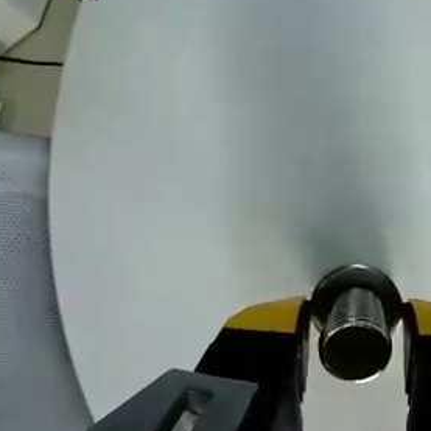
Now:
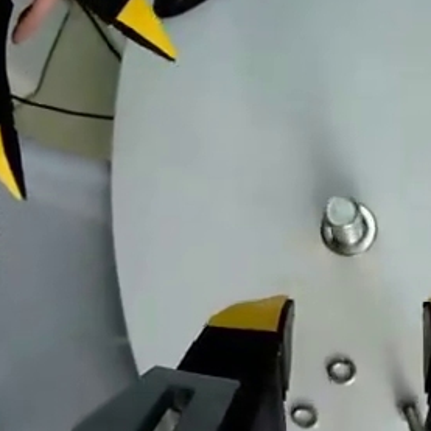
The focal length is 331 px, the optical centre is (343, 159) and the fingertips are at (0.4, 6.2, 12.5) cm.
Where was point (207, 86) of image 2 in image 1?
[181, 37]
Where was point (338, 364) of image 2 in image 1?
out of view
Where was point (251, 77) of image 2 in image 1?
[236, 26]
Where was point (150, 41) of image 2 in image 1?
out of view
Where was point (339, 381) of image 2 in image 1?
out of view
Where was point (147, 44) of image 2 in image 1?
out of view
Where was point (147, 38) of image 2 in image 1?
out of view
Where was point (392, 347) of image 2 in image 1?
out of view
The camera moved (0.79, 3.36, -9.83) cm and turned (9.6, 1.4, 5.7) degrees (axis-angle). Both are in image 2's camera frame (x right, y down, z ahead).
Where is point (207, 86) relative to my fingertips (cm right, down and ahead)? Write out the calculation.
In image 1: (181, 37)
Lens distortion: too large to triangulate
Depth by eye ≈ 28.7 cm
Right of the camera ≈ -12.8 cm
Down from the camera ≈ -6.9 cm
From the fingertips = (right, down, depth) − fingertips = (-12.8, -6.9, 28.7) − (0.4, 6.2, 12.5) = (-13.2, -13.1, 16.2) cm
Is that point where the fingertips would close? no
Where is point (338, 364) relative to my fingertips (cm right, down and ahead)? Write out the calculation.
In image 1: out of view, so can't triangulate
Depth by eye ≈ 19.0 cm
Right of the camera ≈ -0.3 cm
Down from the camera ≈ 13.7 cm
From the fingertips = (right, down, depth) − fingertips = (-0.3, 13.7, 19.0) − (0.4, 6.2, 12.5) = (-0.7, 7.5, 6.5) cm
Is that point where the fingertips would close? no
